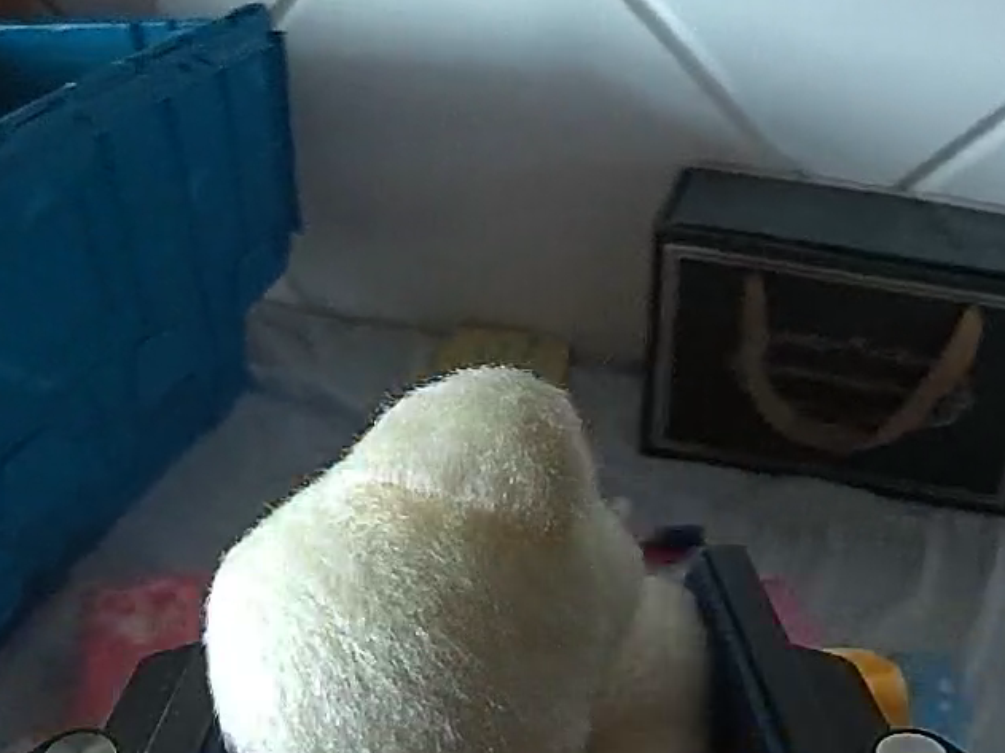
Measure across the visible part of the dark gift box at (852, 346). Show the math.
Actual size ≈ 19.8 cm
Endpoints: (829, 481), (880, 192)
Apparent size = √((880 − 829)² + (481 − 192)²) = 293 px
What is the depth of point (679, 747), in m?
0.094
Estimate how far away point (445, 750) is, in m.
0.080
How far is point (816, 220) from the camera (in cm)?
61.3
